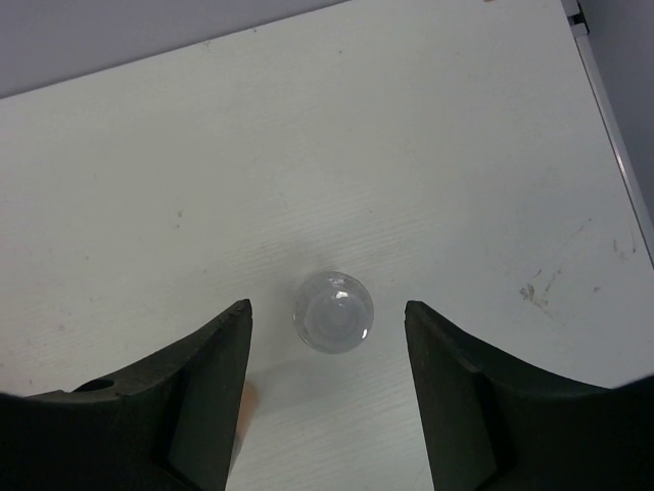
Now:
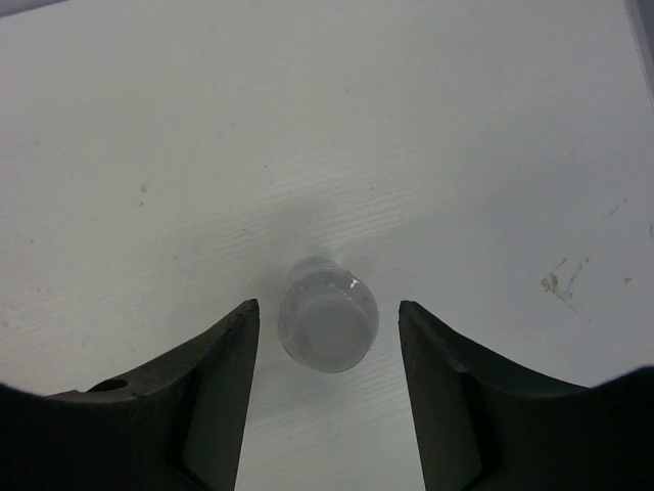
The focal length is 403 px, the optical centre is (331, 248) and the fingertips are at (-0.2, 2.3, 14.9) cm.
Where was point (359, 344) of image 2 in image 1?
[357, 328]
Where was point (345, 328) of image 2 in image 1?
[348, 316]
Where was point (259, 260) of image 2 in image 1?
[275, 272]
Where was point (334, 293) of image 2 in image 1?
[338, 289]
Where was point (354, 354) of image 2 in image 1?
[353, 337]
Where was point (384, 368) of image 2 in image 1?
[385, 366]
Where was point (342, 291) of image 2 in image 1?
[346, 290]
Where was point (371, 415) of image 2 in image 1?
[372, 410]
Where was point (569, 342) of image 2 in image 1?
[547, 344]
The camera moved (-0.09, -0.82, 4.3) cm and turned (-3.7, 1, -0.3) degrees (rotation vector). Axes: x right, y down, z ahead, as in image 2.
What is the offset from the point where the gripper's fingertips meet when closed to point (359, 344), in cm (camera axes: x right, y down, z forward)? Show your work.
Same point in image 1: (357, 328)
Lens distortion: small
Without the rotation = (357, 328) rotated by (3.7, -1, 0.3) degrees = (349, 301)
Parallax in y = 301 − 344 = -43 px
Pixels from centre = 301 − 248 = 53 px
Depth = (focal length × move down − pixels from centre × move ahead) ÷ parallax = (403 × (-0.82) − 53 × 4.3) ÷ (-43) = (-330.46 − 227.9) ÷ (-43) = -558.36 ÷ (-43) = 13.0 cm
Right of the camera = (x − centre x) × depth ÷ focal length = (359 − 331) × 13.0 ÷ 403 = 0.9 cm
Down from the camera = (y − centre y) × depth ÷ focal length = (344 − 248) × 13.0 ÷ 403 = 3.1 cm
From the fingertips = (right, down, depth) − fingertips = (0.9, 3.1, 13.0) − (-0.2, 2.3, 14.9) = (1.1, 0.8, -1.9) cm
Would closing now pinch that exact spot? yes
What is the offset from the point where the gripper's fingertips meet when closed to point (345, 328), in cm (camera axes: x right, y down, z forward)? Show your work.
Same point in image 1: (348, 316)
Lens distortion: small
Without the rotation = (348, 316) rotated by (3.7, -1, 0.3) degrees = (341, 290)
Parallax in y = 290 − 328 = -38 px
Pixels from centre = 290 − 248 = 42 px
Depth = (focal length × move down − pixels from centre × move ahead) ÷ parallax = (403 × (-0.82) − 42 × 4.3) ÷ (-38) = (-330.46 − 180.6) ÷ (-38) = -511.06 ÷ (-38) = 13.4 cm
Right of the camera = (x − centre x) × depth ÷ focal length = (345 − 331) × 13.4 ÷ 403 = 0.5 cm
Down from the camera = (y − centre y) × depth ÷ focal length = (328 − 248) × 13.4 ÷ 403 = 2.7 cm
From the fingertips = (right, down, depth) − fingertips = (0.5, 2.7, 13.4) − (-0.2, 2.3, 14.9) = (0.7, 0.4, -1.5) cm
Would closing now pinch that exact spot? yes
